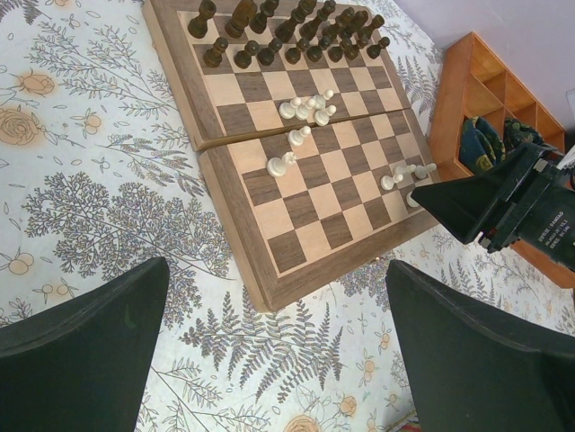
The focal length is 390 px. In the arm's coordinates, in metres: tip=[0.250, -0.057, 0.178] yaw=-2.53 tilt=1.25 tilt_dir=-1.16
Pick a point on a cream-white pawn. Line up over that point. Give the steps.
Cream-white pawn: pixel (278, 164)
Spot straight below the gripper: (165, 307)
Error right in the image ~ 0.080 m
Error up in the image ~ 0.127 m
Image right, in the arm's axes = (cos(yaw), sin(yaw)) = (cos(-2.53), sin(-2.53)) = (-0.819, -0.574)
Image up, in the arm's axes = (-sin(yaw), cos(yaw)) = (0.574, -0.819)
Move = error right * image right + error up * image up = 0.080 * (-0.819, -0.574) + 0.127 * (0.574, -0.819) = (0.007, -0.150) m
Target = tip + move = (0.250, -0.057) + (0.007, -0.150) = (0.257, -0.207) m
Length of the move = sqrt(0.007**2 + (-0.150)**2) = 0.150 m
Lined up before moving (within 0.02 m)? 0.150 >= 0.02, so no
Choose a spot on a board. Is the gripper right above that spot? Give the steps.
Board: pixel (310, 220)
Spot straight below the gripper: (165, 307)
Error right in the image ~ 0.117 m
Error up in the image ~ 0.082 m
Image right, in the arm's axes = (cos(yaw), sin(yaw)) = (cos(-2.53), sin(-2.53)) = (-0.819, -0.574)
Image up, in the arm's axes = (-sin(yaw), cos(yaw)) = (0.574, -0.819)
Move = error right * image right + error up * image up = 0.117 * (-0.819, -0.574) + 0.082 * (0.574, -0.819) = (-0.049, -0.134) m
Target = tip + move = (0.250, -0.057) + (-0.049, -0.134) = (0.201, -0.191) m
Length of the move = sqrt((-0.049)**2 + (-0.134)**2) = 0.143 m
Lined up (within 0.02 m)? 0.143 >= 0.02, so no
